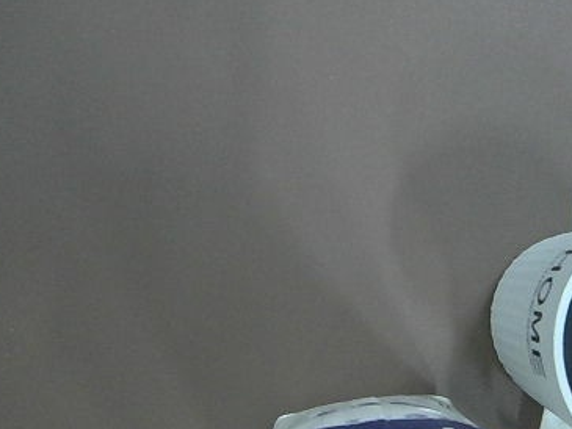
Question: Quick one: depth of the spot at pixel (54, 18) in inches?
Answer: 12.8

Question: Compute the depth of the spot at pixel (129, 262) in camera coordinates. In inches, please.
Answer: 12.5

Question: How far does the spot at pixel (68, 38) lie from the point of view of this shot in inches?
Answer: 12.8

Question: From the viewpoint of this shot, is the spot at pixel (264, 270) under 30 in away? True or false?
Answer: True

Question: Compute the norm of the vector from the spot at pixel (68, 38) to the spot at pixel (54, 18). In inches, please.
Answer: 0.4

